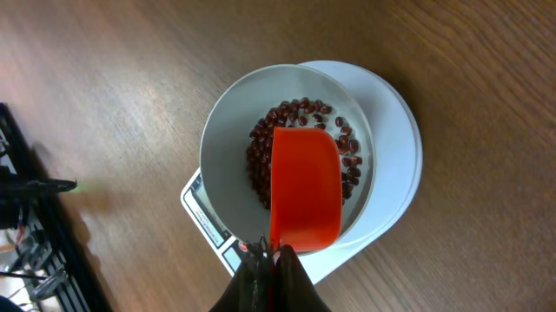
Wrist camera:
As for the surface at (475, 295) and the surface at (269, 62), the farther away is the surface at (269, 62).
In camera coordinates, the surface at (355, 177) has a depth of 196 mm.
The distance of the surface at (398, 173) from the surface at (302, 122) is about 76 mm.
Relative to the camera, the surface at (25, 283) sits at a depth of 429 mm.
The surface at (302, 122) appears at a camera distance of 212 mm.
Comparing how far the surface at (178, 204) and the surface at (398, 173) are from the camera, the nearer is the surface at (398, 173).
